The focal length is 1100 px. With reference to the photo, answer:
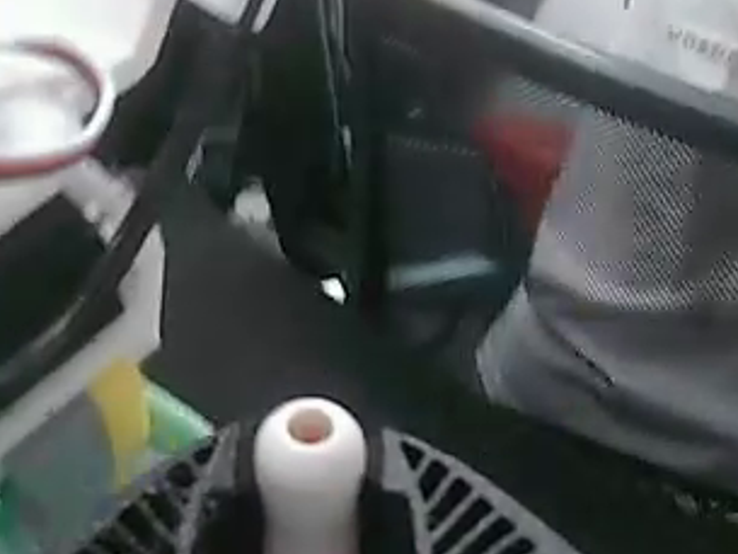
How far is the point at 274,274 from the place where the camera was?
67.5 cm

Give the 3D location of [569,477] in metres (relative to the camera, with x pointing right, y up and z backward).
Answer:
(0.101, -0.101, -0.550)

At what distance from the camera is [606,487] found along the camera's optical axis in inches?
21.68

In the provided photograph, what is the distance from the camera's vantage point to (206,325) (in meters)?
0.601

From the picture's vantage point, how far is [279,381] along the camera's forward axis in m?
0.569

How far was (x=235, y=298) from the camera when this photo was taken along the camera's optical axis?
636 millimetres

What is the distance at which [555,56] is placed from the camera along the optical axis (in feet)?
1.883

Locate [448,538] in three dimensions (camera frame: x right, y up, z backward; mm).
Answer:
(8, -26, -109)

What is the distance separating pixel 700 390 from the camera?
618 mm

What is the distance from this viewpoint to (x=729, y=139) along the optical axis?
1.739 feet

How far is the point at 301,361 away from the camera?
1.933 feet
